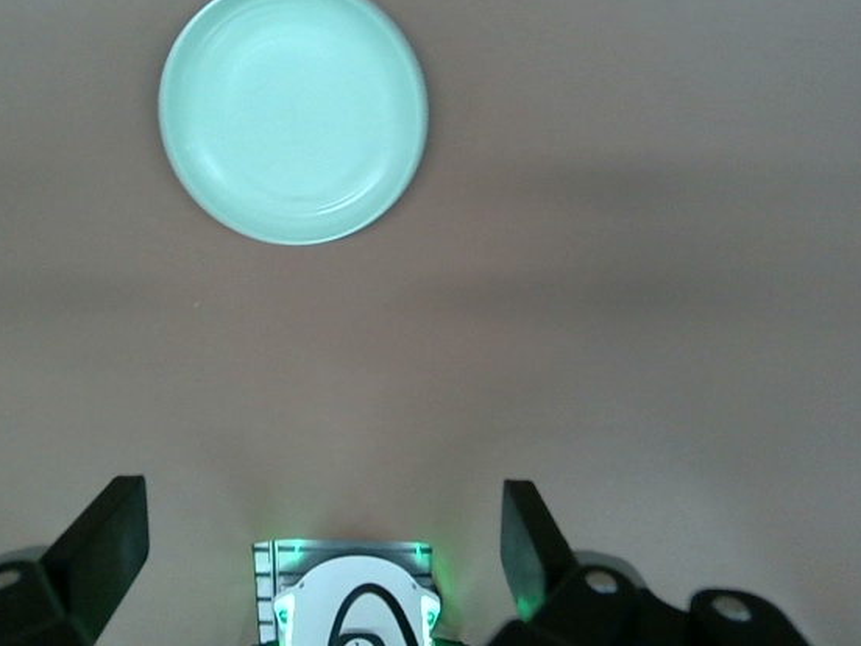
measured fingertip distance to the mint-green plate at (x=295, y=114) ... 0.36m
